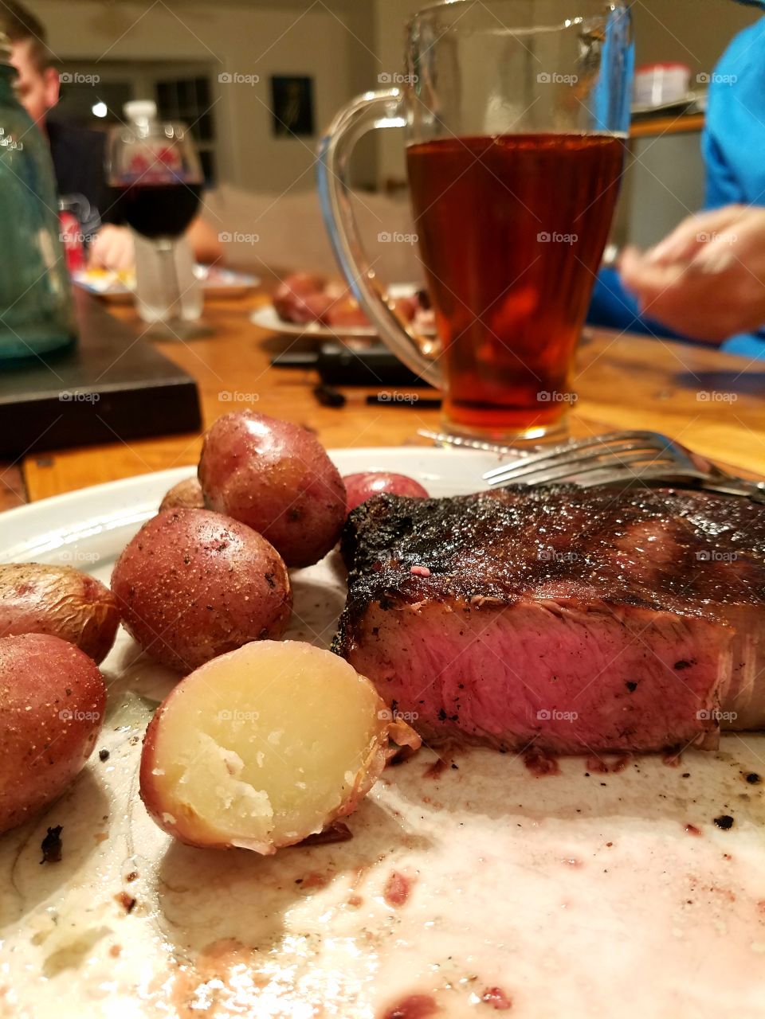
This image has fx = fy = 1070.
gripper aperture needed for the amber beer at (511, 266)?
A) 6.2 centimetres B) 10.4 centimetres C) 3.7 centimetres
A
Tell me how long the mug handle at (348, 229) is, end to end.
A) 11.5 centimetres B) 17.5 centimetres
A
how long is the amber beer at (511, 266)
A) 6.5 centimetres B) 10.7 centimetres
B
